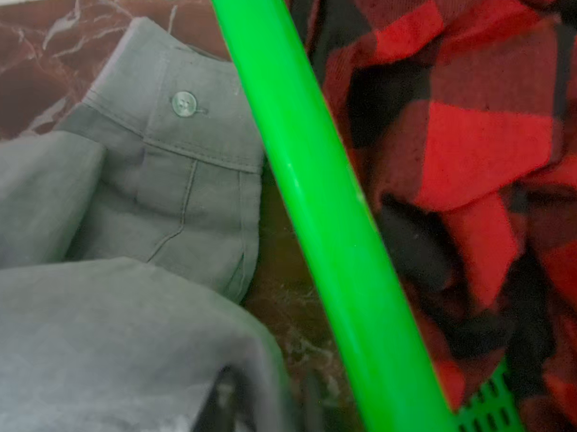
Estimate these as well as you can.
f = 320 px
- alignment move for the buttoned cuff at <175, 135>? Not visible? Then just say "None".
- 1.6 inches to the left, then 1.7 inches up
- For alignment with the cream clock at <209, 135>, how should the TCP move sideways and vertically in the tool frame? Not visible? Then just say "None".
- None
